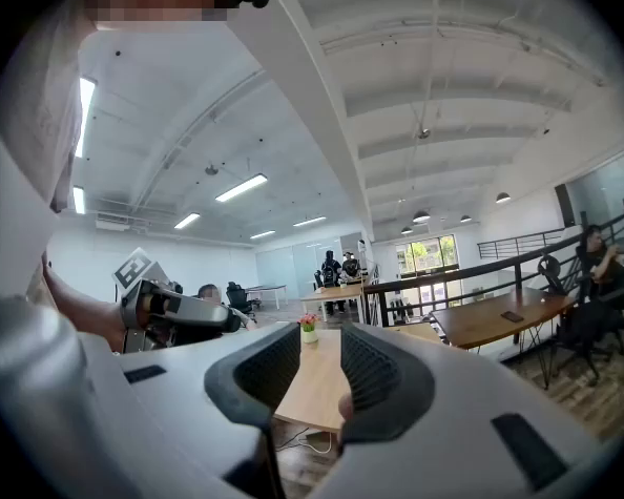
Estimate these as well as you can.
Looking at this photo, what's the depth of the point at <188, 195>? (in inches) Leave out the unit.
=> 148.1
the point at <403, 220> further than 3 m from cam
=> yes
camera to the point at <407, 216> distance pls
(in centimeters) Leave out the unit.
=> 636.2
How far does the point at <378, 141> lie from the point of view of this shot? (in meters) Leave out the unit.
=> 2.917
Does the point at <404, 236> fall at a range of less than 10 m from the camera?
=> yes
